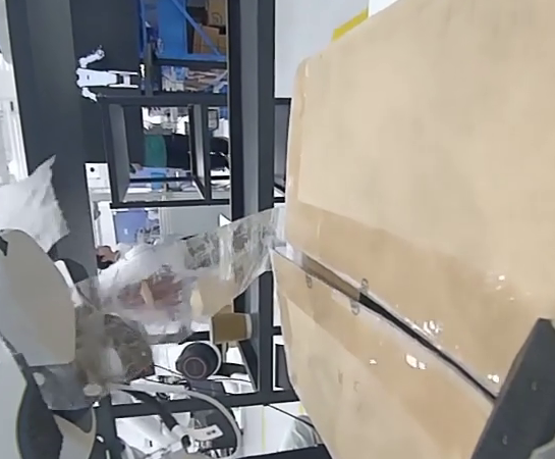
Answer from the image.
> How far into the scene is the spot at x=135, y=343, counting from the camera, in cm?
roughly 24.6cm
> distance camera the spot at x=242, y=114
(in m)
roughly 1.010m
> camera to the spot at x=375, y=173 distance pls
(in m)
roughly 0.196m
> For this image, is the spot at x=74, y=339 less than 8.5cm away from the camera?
no
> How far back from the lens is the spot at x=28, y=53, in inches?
roughly 28.3in
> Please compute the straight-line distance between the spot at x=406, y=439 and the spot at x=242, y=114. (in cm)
roughly 89.7cm
